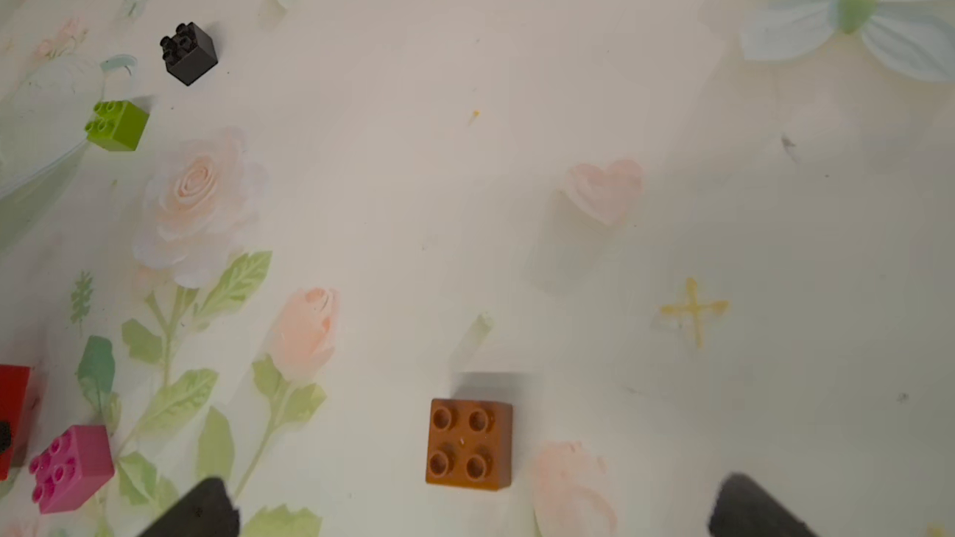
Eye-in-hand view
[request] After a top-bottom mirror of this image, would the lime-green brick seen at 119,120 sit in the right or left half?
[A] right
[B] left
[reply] [B]
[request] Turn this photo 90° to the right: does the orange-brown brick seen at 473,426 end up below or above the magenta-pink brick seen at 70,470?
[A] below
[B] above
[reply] [A]
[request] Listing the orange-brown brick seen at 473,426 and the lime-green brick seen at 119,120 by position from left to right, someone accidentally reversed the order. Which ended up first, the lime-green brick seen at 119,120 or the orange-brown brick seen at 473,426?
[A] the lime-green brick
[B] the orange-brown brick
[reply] [B]
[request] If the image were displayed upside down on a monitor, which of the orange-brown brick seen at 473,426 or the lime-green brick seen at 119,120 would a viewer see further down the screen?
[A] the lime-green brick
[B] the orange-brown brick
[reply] [A]
